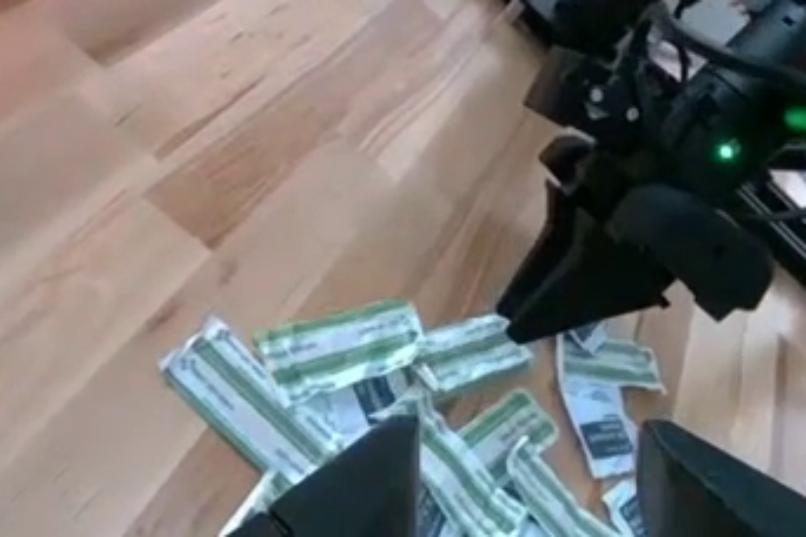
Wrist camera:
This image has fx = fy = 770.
Suppose a calibration error shifted a marker from the small white packet at (326, 352) to the white-and-green strip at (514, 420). In which direction is the shift, right or left?
=> Right
Viewing this image upside down (turned, not mirrored), which side of the small white packet at (326, 352) is the white-and-green strip on, right or left?
=> Left
